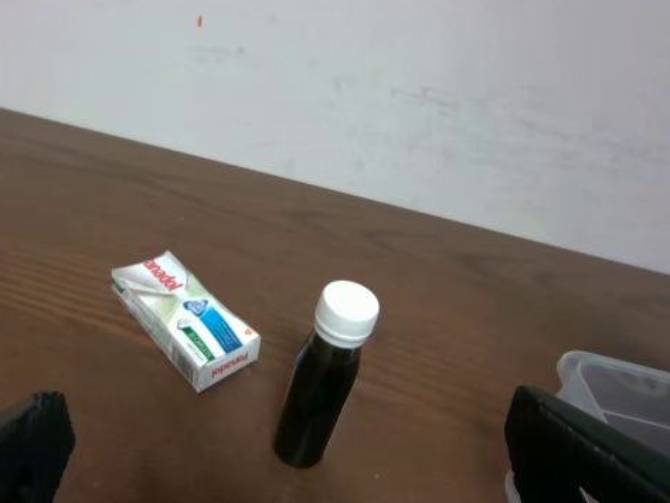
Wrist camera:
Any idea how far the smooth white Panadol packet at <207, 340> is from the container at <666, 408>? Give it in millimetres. 267
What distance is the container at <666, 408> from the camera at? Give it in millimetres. 255
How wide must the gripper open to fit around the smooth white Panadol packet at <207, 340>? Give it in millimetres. 49
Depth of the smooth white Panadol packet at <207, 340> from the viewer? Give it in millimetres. 294
